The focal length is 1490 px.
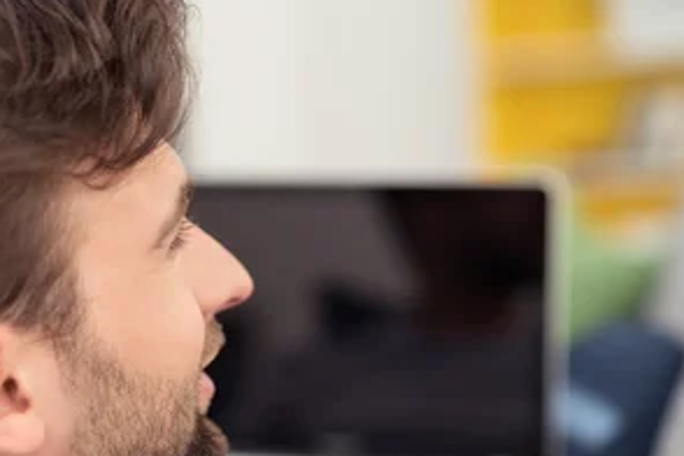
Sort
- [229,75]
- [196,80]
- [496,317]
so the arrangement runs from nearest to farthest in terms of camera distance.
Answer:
1. [196,80]
2. [496,317]
3. [229,75]

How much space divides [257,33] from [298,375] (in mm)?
3102

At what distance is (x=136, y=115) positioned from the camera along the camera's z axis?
80 centimetres

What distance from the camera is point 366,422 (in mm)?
1734

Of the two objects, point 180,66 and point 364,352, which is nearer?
point 180,66

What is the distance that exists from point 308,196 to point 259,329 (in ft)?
0.54

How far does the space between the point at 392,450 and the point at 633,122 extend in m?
3.08

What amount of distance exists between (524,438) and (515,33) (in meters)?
3.35

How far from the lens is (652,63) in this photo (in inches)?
180

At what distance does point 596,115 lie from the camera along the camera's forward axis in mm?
4817

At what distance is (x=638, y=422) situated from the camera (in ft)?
5.45

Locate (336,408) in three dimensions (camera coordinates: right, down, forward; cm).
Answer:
(-1, 21, 174)

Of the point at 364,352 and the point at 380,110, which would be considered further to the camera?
the point at 380,110

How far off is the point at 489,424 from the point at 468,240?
21 cm

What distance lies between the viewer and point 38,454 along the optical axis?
776 millimetres

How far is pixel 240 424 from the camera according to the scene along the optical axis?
1.75m

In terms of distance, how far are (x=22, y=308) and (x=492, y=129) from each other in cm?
406

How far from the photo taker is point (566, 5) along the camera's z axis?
4.85m

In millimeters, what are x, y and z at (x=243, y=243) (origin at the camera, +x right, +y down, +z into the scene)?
(-115, 18, 1732)

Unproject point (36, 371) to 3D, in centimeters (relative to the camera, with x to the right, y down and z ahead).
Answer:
(-16, 7, 76)

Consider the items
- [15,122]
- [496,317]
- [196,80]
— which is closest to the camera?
[15,122]

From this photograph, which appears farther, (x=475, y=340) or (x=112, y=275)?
(x=475, y=340)

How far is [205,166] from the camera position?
4.33 metres
